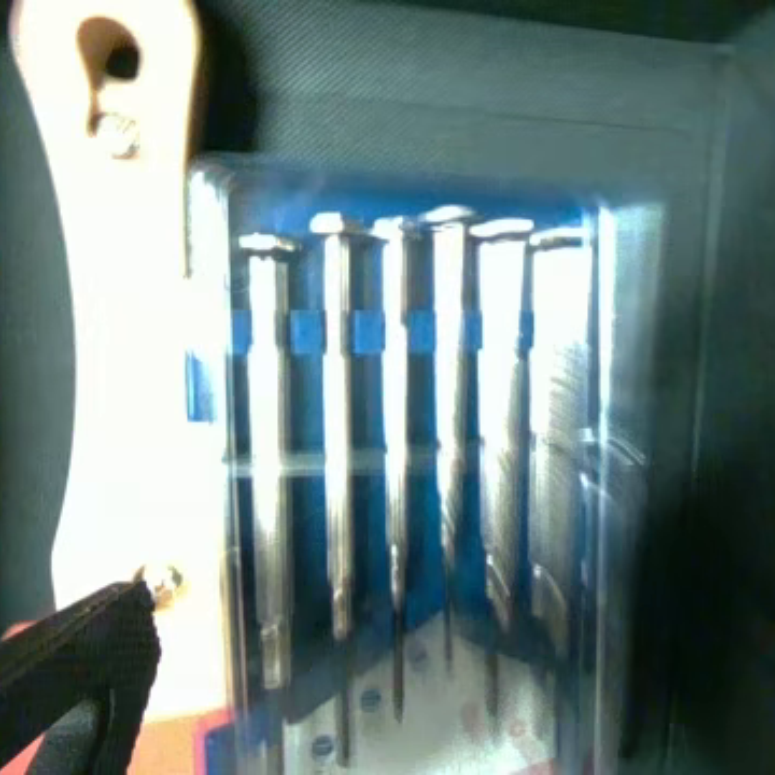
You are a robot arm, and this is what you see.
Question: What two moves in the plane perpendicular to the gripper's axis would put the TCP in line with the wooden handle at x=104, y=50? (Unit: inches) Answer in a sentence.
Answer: It's 2.3 in left and 2.9 in up in the gripper's frame.

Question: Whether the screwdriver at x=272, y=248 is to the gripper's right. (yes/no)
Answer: No

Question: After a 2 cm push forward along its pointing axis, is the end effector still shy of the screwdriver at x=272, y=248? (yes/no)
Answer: Yes

